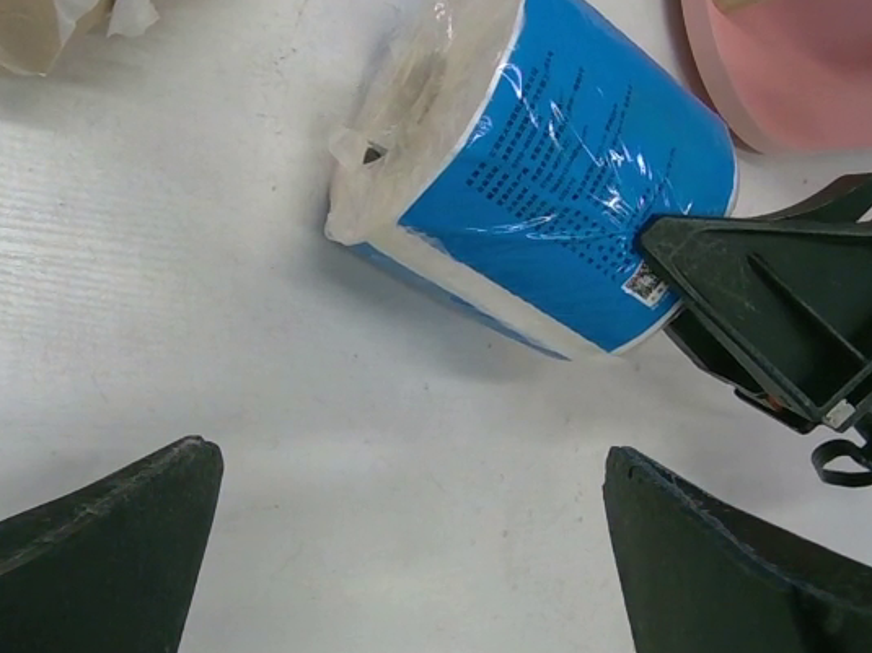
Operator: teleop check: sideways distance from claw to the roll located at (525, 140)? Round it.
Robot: Right: 3 centimeters.
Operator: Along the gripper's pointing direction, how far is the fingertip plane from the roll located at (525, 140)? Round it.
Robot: 9 centimeters.
